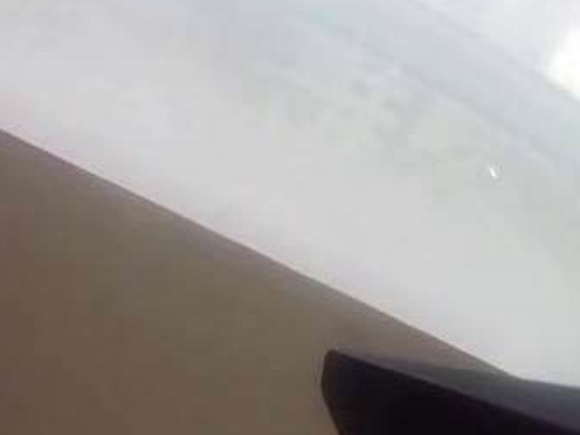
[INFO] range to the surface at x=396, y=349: 20.5 in
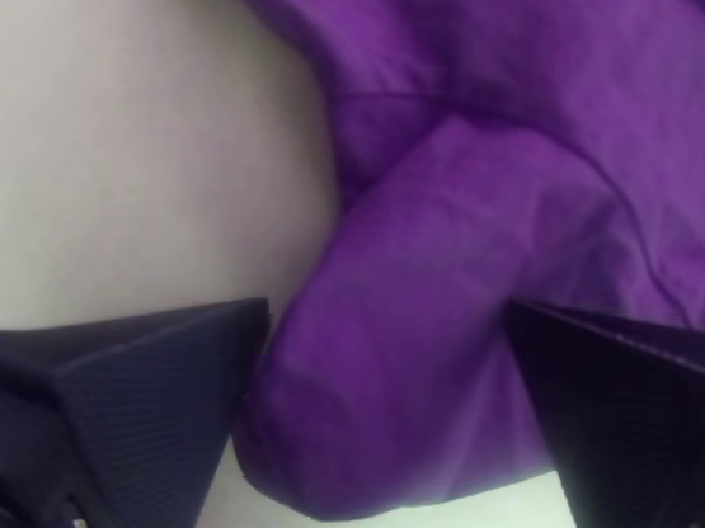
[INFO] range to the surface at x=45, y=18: 4.5 in
